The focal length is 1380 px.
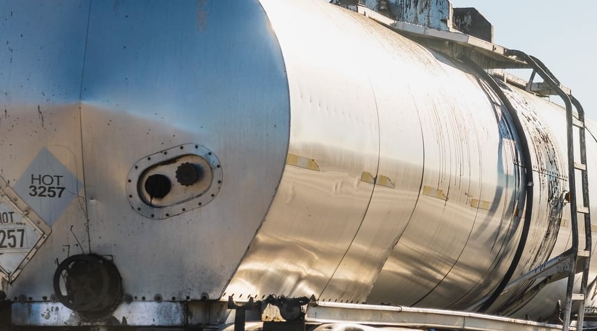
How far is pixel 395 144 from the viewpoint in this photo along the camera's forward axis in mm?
8323

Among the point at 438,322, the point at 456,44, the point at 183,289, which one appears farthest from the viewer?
the point at 456,44

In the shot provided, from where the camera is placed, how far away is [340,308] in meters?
7.70

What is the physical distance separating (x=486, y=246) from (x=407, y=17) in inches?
79.4

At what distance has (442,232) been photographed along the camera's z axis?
911cm

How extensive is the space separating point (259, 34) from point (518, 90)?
4880 mm

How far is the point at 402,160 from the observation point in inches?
330

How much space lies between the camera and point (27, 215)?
24.8 ft

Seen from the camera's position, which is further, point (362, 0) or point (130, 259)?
point (362, 0)

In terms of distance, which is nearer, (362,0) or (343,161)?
(343,161)

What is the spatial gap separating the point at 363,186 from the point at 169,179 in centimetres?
125

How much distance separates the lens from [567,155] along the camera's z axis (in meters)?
11.6

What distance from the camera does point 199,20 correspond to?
7.32m

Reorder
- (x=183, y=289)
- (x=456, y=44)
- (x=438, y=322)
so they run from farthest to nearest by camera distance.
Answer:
(x=456, y=44)
(x=438, y=322)
(x=183, y=289)

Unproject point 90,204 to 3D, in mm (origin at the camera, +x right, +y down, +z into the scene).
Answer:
(-1091, 211, 7400)

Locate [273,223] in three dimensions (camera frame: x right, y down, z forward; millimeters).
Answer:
(-127, 300, 7191)

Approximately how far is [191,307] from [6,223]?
45.7 inches

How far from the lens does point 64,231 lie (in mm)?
7473

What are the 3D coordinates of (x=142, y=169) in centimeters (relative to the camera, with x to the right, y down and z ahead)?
(-80, 2, 725)

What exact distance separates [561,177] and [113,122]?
5160 millimetres

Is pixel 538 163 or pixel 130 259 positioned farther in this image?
pixel 538 163

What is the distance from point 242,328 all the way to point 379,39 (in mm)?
2824

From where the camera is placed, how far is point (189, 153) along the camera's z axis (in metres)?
7.17
